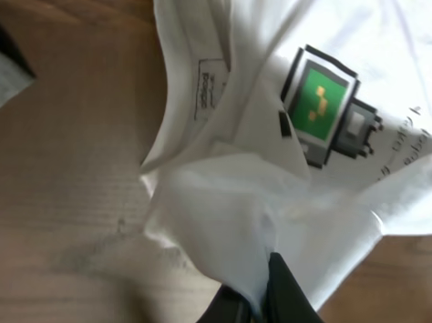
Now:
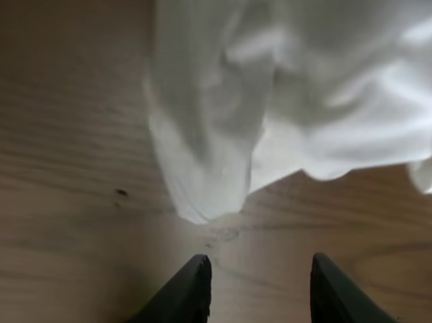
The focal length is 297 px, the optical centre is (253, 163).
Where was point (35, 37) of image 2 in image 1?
[77, 145]
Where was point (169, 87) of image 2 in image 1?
[140, 156]
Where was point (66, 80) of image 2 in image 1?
[91, 161]
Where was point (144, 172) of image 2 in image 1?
[133, 205]
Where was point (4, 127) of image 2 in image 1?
[59, 192]
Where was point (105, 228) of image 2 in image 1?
[112, 249]
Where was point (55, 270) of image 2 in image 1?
[81, 289]
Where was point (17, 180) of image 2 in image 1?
[63, 223]
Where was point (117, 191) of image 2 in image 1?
[118, 220]
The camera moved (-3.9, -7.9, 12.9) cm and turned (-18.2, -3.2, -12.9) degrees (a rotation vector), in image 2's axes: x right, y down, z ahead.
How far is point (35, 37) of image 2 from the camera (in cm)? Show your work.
Match in image 1: (77, 145)
Lens distortion: small
With the camera's turn undone = (77, 145) rotated by (18.2, 3.2, 12.9) degrees = (103, 7)
Shift in x = 103 - 35 = 68 px
Pixels from centre = 103 - 253 = -150 px
Depth = (focal length * move right - pixels from centre * move ahead) / shift = (297 * (-3.9) - (-150) * 12.9) / 68 = (-1158.3 - (-1935)) / 68 = 776.7 / 68 = 11.4 cm
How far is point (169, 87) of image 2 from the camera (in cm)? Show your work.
Match in image 1: (140, 156)
Lens distortion: small
With the camera's turn undone = (140, 156) rotated by (18.2, 3.2, 12.9) degrees = (167, 34)
Shift in y = 34 - 87 = -53 px
Pixels from centre = 34 - 163 = -129 px
Depth = (focal length * move down - pixels from centre * move ahead) / shift = (297 * (-7.9) - (-129) * 12.9) / (-53) = (-2346.3 - (-1664.1)) / (-53) = -682.2 / (-53) = 12.9 cm
